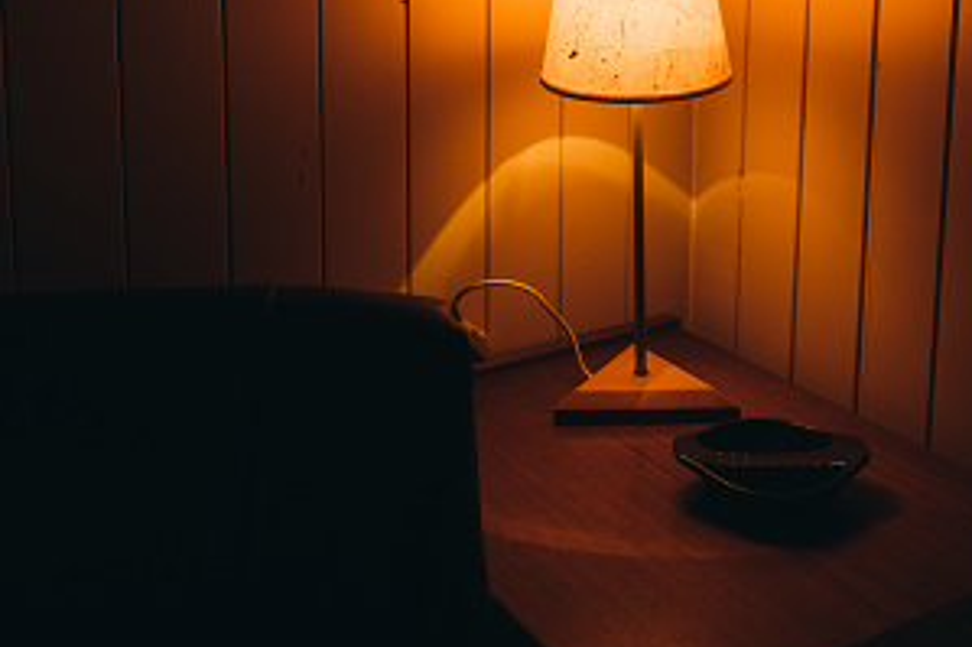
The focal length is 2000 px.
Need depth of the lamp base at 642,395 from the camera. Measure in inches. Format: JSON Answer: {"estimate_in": 58.3}
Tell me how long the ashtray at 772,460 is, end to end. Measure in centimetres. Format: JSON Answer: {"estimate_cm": 13.0}
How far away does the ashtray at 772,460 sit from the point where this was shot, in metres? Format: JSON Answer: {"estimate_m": 1.355}
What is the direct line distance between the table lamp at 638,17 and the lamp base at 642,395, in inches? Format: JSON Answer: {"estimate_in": 11.5}
